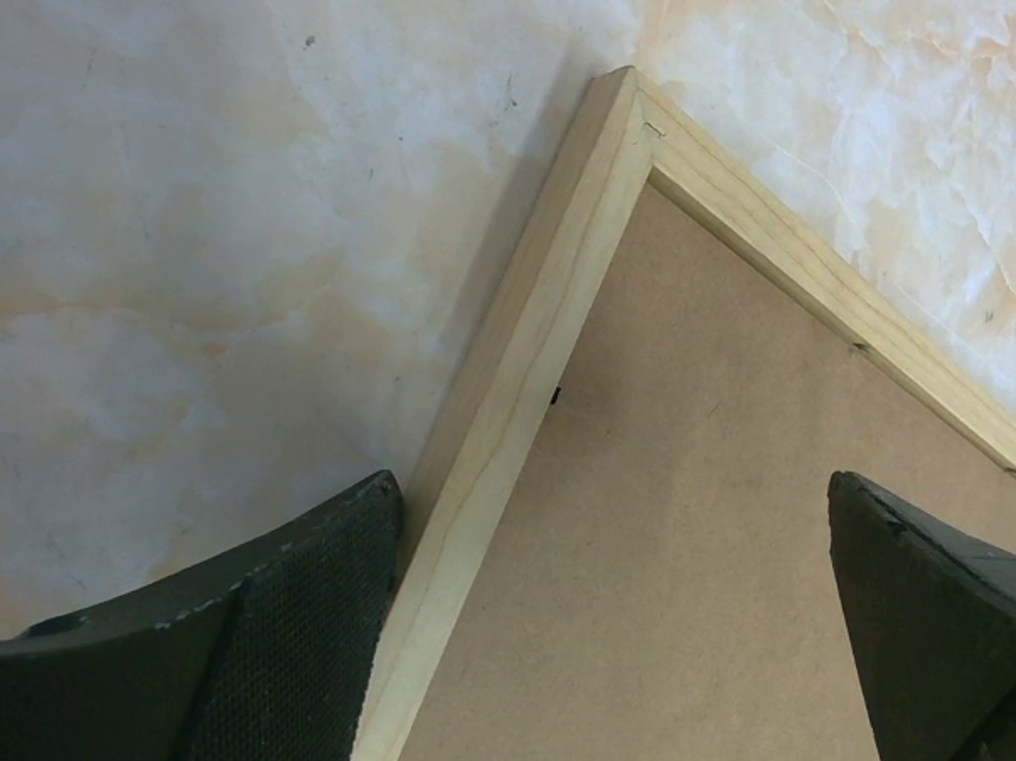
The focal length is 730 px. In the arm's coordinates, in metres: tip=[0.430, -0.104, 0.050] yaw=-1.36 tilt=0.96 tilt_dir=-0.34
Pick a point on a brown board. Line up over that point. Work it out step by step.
Brown board: pixel (646, 675)
Spot straight below the gripper: (550, 471)
Error right in the picture ≈ 0.032 m
Error up in the picture ≈ -0.060 m
Picture right, in the arm's axes = (cos(yaw), sin(yaw)) = (cos(-1.36), sin(-1.36)) = (0.209, -0.978)
Picture up, in the arm's axes = (-sin(yaw), cos(yaw)) = (0.978, 0.209)
Move = error right · picture right + error up · picture up = 0.032 · (0.209, -0.978) + (-0.060) · (0.978, 0.209) = (-0.052, -0.044) m
New position = tip + move = (0.430, -0.104) + (-0.052, -0.044) = (0.378, -0.148) m
Distance to move = √((-0.052)² + (-0.044)²) = 0.068 m
Lined up before moving (within 0.02 m)? 0.068 ≥ 0.02, so no
